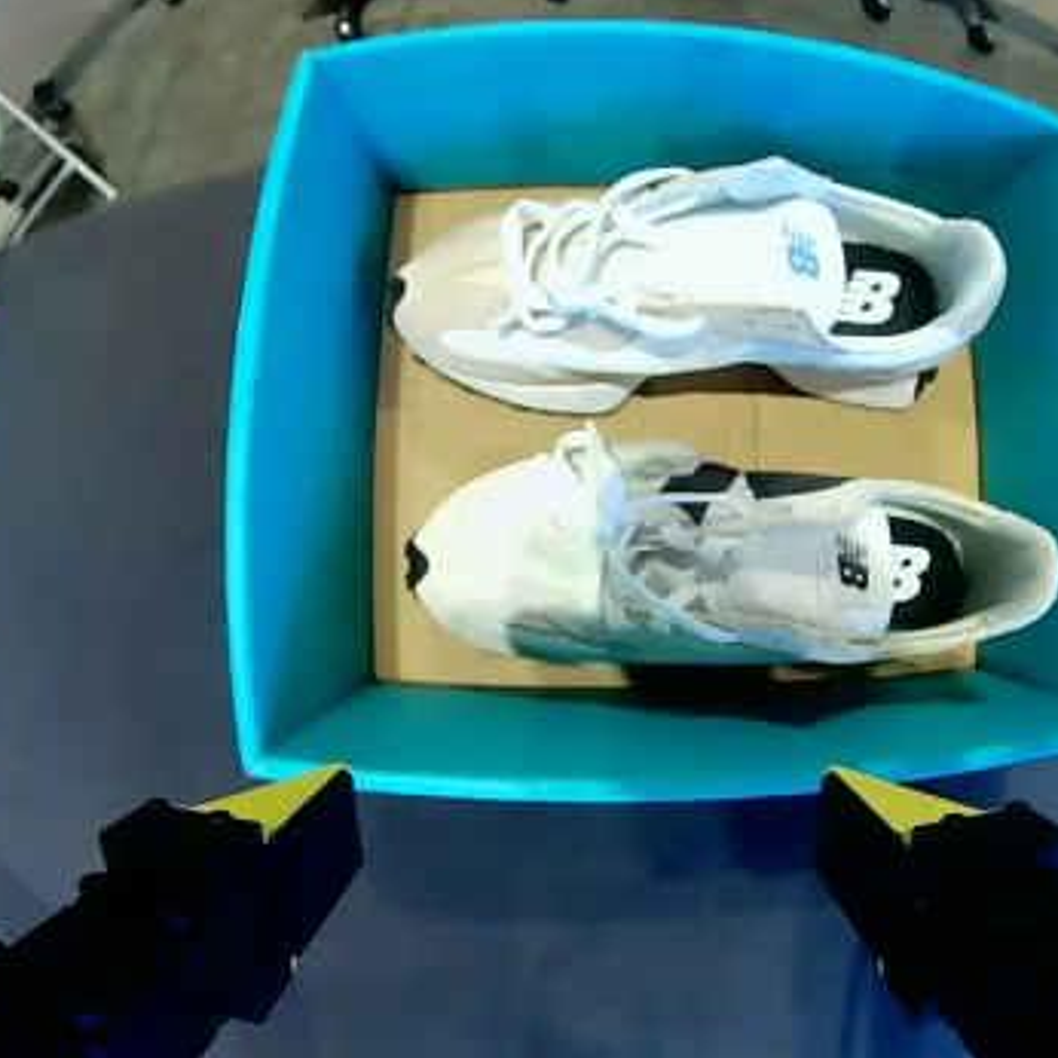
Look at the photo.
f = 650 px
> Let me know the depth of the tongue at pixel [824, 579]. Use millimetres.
About 238 millimetres
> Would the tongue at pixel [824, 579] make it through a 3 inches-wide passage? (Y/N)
Y
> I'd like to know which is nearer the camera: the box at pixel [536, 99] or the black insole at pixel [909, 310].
The box
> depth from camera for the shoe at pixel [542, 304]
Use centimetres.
About 25.0 centimetres
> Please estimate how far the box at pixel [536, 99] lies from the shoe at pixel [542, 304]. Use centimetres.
About 11.0 centimetres
